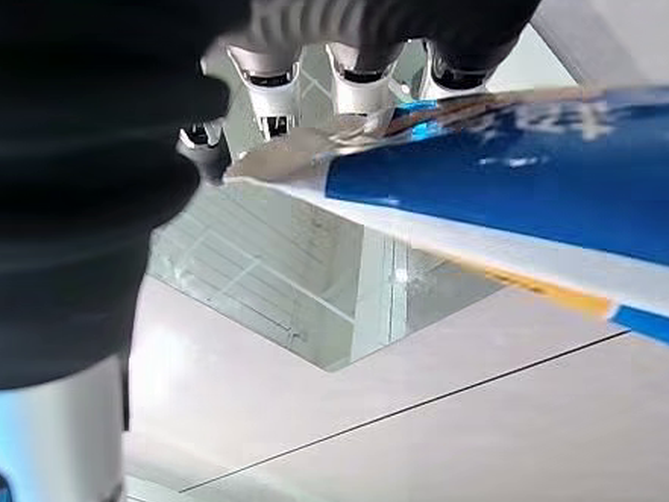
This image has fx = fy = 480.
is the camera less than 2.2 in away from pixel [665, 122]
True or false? false
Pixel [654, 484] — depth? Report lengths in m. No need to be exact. 0.96 m
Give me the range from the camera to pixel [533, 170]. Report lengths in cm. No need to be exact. 7 cm
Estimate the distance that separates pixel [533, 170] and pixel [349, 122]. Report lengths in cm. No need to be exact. 9 cm
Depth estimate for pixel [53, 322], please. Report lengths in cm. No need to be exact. 6 cm
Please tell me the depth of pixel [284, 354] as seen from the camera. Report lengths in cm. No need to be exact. 83 cm
